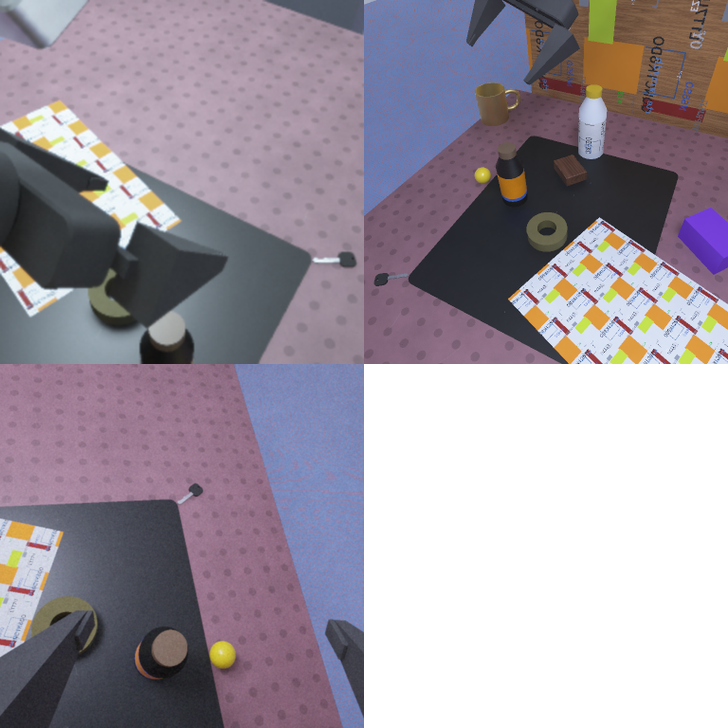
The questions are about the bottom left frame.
Query: Check if the ball @ column 222, row 654 is closer to camera than the bottle @ column 163, row 653.
Result: No.
Query: Depth to pixel column 126, row 704, please. Roughly is fine. Use a full sentence.
Result: Relative to the camera, pixel column 126, row 704 sits at a depth of 347 millimetres.
Query: The key @ column 193, row 491 vs pixel column 99, row 703: is the first one farther from the camera?
Result: Yes.
Query: Let me know the depth of pixel column 353, row 395. Roughly is fine. Use a full sentence.
Result: The depth of pixel column 353, row 395 is 2012 millimetres.
Query: How much distance separates the camera from pixel column 150, row 463? Roughly is fine. Use a full sentence.
Result: The depth of pixel column 150, row 463 is 489 millimetres.
